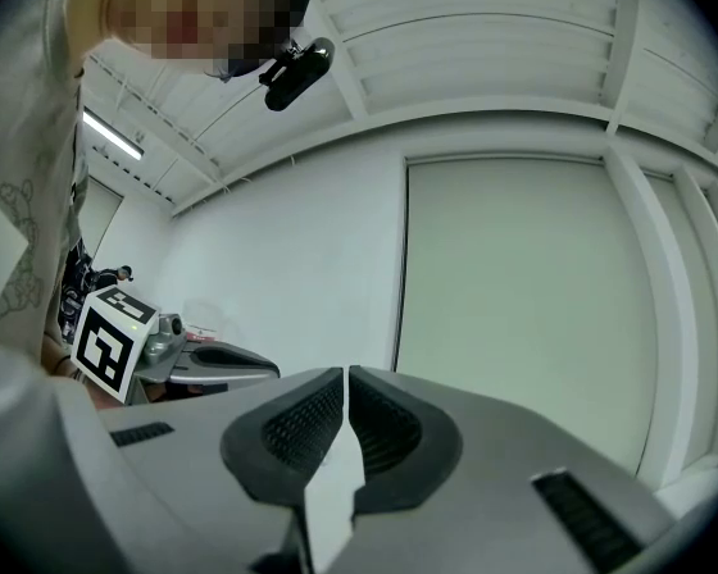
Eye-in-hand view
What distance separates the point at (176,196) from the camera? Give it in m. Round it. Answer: 2.12m.
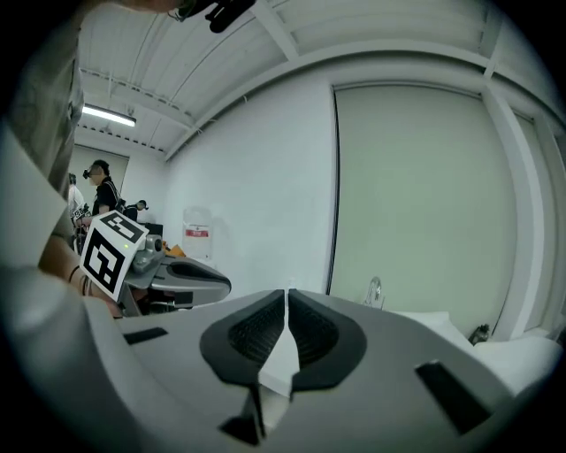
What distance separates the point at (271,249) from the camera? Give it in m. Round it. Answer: 0.89m.
